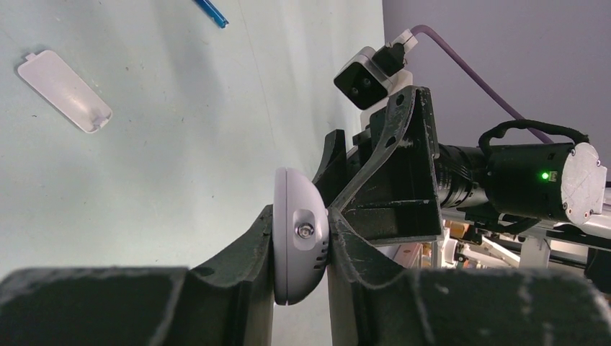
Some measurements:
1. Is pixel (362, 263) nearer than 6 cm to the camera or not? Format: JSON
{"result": false}
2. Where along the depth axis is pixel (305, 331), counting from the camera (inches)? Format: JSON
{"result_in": 22.1}
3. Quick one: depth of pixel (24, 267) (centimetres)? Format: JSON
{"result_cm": 22.2}
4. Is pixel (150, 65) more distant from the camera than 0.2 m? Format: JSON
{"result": true}
